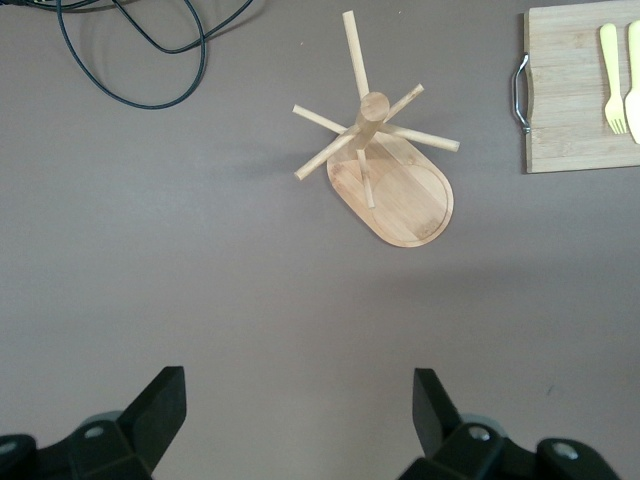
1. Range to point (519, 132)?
598 millimeters.
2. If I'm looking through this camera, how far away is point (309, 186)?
613 millimeters.
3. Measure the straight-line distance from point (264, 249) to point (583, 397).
583 millimeters.
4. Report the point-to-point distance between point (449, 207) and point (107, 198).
545 millimeters.
